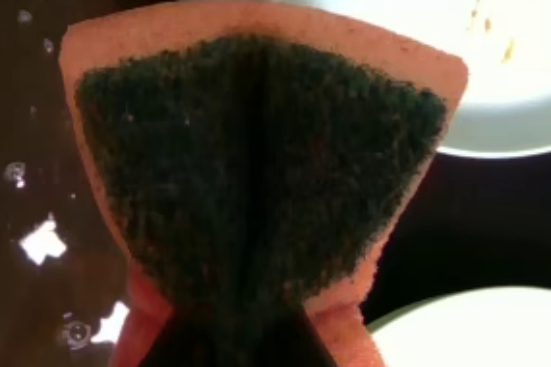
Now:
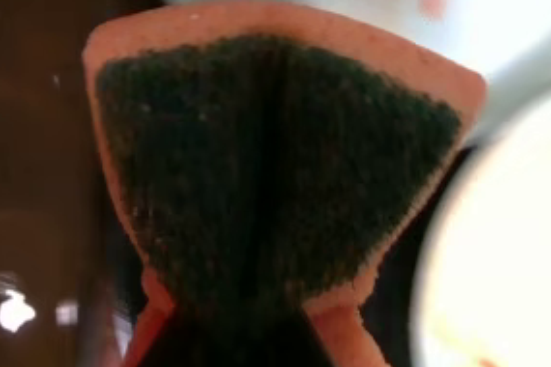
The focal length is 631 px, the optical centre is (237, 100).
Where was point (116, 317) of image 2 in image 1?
hidden
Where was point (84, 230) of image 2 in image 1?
hidden
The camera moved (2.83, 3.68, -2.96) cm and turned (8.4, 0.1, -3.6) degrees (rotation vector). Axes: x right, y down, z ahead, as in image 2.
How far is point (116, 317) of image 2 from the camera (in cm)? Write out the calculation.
In image 1: hidden, so can't triangulate
Estimated depth ≈ 22.7 cm
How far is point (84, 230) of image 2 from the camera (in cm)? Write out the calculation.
In image 1: hidden, so can't triangulate
Estimated depth ≈ 22.4 cm
